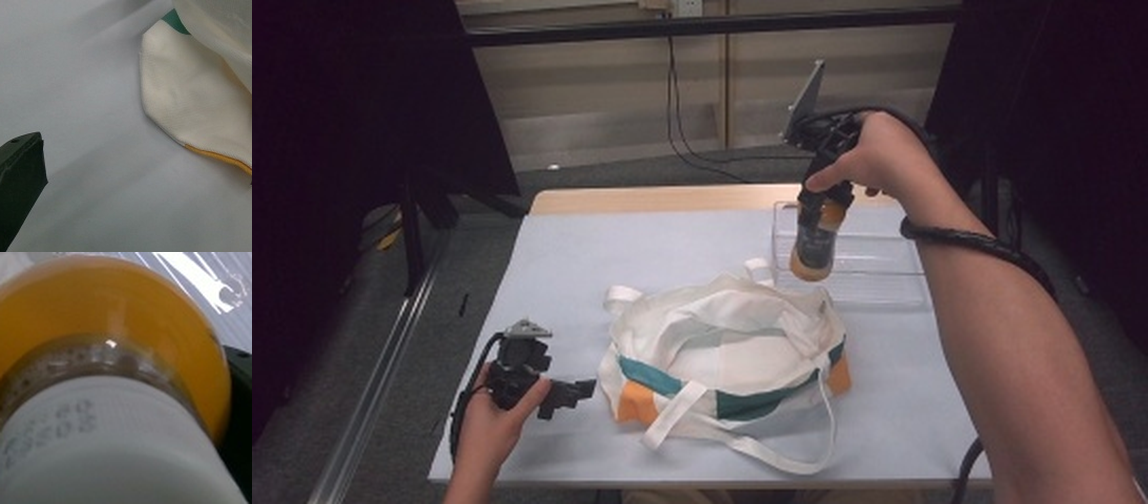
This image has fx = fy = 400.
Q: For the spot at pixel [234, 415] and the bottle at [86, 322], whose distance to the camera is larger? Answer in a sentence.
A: Measured from the camera, the farther of the spot at pixel [234, 415] and the bottle at [86, 322] is the spot at pixel [234, 415].
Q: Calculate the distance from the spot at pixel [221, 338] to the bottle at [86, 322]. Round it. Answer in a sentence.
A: The distance separating the spot at pixel [221, 338] and the bottle at [86, 322] is roughly 11 inches.
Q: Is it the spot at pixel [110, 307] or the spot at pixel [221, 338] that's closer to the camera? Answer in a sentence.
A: Between the spot at pixel [110, 307] and the spot at pixel [221, 338], the one closer to the camera is the spot at pixel [110, 307].
